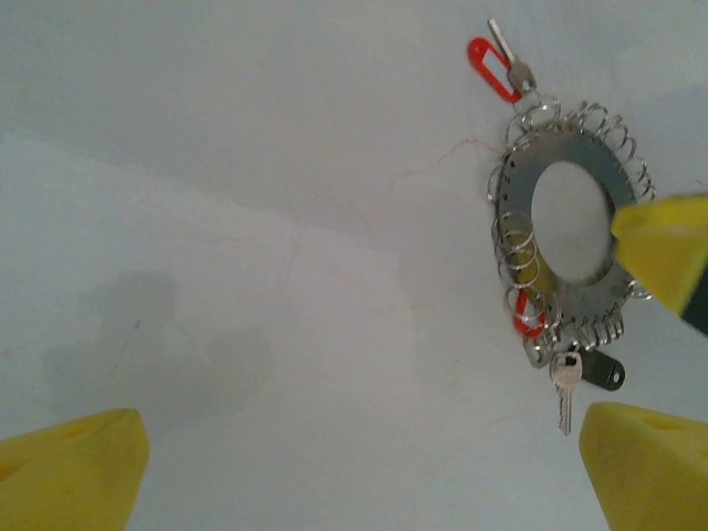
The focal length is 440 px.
Q1. Let me know the depth of the red tag at column 488, row 61.
A1. 27 cm

Q2. Say whether I should move up or down, in my camera's view, to point at the red tag at column 488, row 61.
A2. Up

Q3. How far is the silver key at column 566, row 364 in front of your fingers, counting only the gripper's forward direction?
A3. 16 cm

